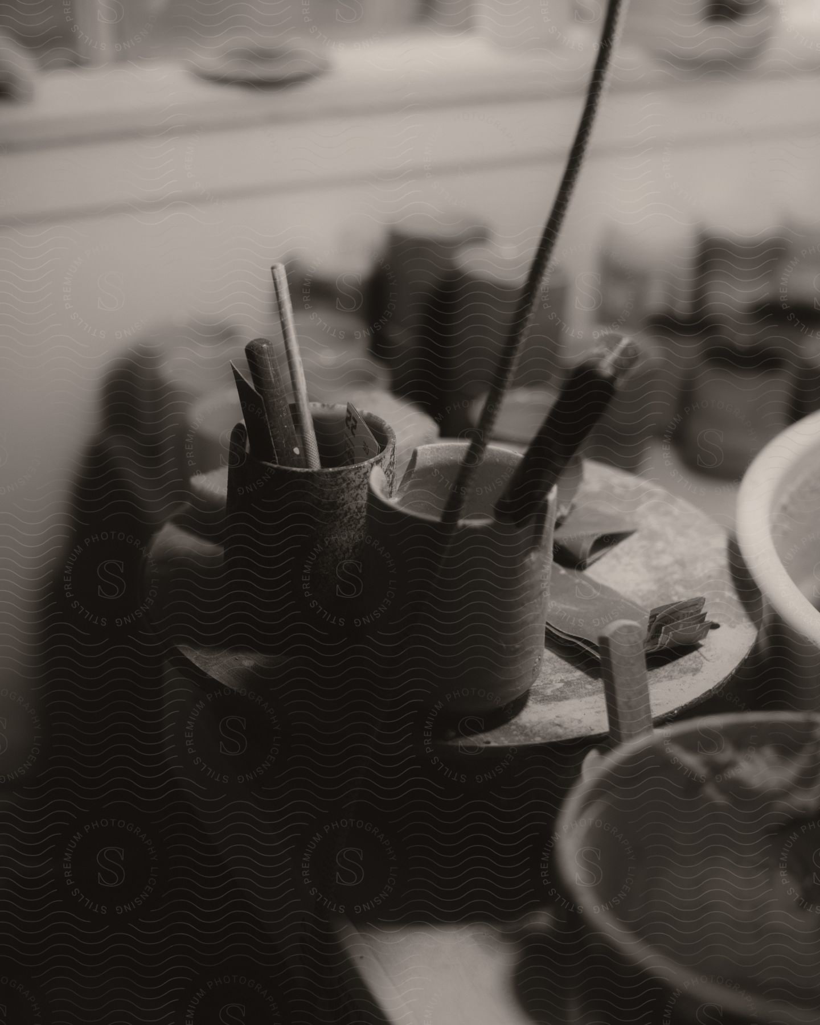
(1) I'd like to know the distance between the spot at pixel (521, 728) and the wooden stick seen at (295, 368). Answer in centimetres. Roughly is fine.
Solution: 18 centimetres
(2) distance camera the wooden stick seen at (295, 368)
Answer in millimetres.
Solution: 597 millimetres
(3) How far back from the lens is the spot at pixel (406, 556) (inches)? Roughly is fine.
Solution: 21 inches
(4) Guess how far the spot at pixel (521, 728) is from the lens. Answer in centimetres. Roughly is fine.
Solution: 56 centimetres
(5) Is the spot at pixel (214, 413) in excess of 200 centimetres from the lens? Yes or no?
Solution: No
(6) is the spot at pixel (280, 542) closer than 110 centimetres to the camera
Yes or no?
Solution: Yes
